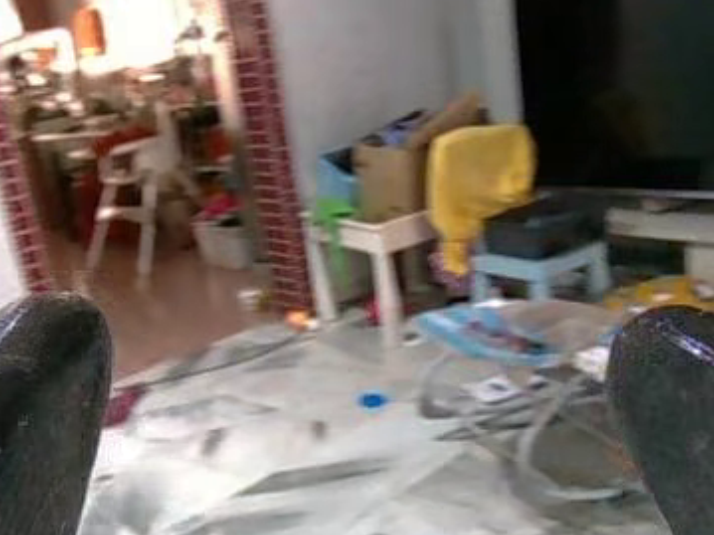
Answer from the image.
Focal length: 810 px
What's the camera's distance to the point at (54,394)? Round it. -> 8 cm
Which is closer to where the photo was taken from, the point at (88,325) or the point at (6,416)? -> The point at (6,416)
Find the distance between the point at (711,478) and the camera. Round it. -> 9 cm
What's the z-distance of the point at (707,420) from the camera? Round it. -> 9 cm
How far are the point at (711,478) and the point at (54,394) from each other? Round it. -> 7 cm
